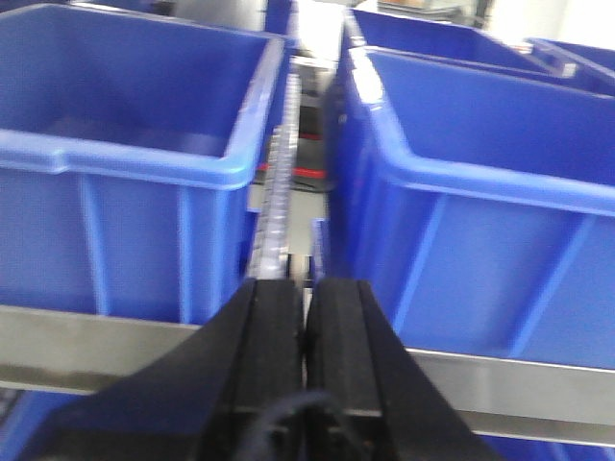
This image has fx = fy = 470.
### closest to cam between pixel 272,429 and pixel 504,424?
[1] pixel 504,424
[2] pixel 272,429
[2]

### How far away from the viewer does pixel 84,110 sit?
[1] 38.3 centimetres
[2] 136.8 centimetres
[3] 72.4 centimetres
[3]

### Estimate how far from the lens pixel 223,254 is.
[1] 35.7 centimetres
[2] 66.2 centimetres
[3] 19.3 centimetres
[1]

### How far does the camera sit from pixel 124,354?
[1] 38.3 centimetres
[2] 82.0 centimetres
[1]

